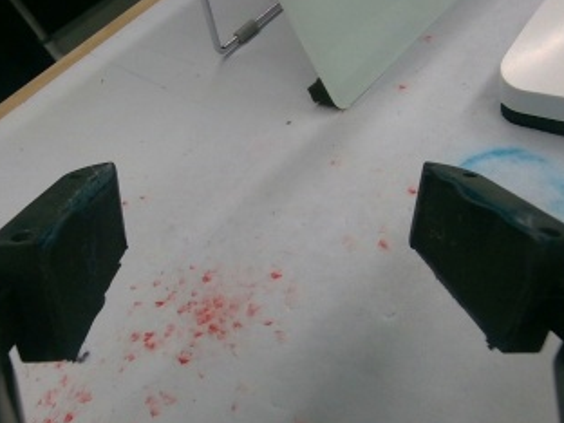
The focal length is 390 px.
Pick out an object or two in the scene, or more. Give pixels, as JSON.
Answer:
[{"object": "wire stand", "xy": [248, 31]}]

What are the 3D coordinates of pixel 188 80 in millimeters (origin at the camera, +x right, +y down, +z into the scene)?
(-70, -98, 287)

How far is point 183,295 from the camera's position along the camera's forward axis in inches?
6.84

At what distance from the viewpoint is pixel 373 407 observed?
12.8 centimetres

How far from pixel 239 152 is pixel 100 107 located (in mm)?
154

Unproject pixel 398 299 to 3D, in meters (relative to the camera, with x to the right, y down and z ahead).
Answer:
(0.042, 0.032, 0.148)

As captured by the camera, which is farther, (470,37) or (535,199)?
(470,37)

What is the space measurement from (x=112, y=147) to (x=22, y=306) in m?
0.219

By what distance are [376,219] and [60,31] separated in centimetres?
164.2

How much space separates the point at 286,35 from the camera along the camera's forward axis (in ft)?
0.935

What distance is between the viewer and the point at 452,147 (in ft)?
0.607

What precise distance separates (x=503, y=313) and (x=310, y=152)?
0.143 metres

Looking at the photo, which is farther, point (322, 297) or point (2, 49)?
point (2, 49)

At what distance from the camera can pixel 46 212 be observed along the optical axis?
2.88 inches

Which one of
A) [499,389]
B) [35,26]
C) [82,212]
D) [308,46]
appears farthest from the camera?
[35,26]

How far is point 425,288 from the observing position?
0.148 metres

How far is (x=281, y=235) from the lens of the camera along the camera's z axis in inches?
7.09

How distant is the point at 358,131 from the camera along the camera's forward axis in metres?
0.208
